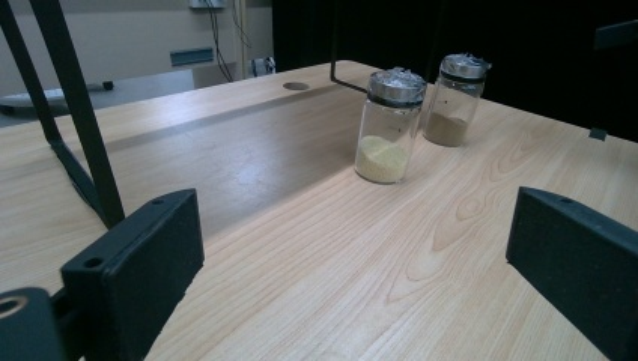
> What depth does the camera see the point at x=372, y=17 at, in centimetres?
117.7 cm.
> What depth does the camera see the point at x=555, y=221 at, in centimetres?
8.0 cm.
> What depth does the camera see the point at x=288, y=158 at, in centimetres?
44.3 cm.
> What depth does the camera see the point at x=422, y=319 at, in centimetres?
24.6 cm.
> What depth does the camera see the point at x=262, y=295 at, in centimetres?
25.4 cm.
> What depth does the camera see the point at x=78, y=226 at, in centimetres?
30.6 cm.
